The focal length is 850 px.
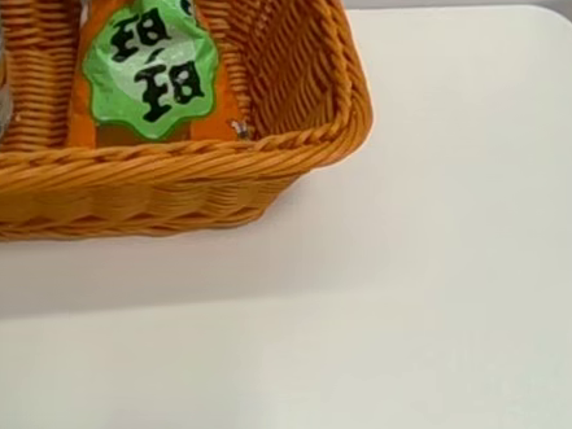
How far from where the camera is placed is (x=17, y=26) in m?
0.456

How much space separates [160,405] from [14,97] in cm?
19.0

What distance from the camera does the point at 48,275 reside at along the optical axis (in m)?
0.390

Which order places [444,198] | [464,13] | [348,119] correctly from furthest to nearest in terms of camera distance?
1. [464,13]
2. [444,198]
3. [348,119]

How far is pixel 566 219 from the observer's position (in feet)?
1.468

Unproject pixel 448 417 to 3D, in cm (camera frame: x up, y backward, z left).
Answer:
(-8.5, -36.7, -6.8)

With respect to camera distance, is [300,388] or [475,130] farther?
[475,130]

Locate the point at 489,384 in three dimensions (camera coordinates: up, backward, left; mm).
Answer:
(-73, -380, -88)

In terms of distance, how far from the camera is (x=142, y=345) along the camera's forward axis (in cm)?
37.3

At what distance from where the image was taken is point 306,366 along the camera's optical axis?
1.234ft

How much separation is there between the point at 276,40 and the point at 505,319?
179 millimetres

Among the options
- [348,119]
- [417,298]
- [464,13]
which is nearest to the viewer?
[348,119]

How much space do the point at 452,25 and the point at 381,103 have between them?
8.9 centimetres

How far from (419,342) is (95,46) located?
199mm

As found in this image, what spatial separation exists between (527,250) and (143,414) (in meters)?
0.206

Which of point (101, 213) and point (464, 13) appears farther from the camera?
point (464, 13)

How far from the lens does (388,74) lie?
0.501 m

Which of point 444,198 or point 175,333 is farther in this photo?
point 444,198

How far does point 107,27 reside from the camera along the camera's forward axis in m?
0.376

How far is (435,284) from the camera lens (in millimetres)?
412

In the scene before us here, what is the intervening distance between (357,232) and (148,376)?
12.8 cm

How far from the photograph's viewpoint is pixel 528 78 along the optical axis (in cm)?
51.3

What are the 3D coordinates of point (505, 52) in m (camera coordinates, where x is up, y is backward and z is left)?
(0.101, -0.523, -0.135)
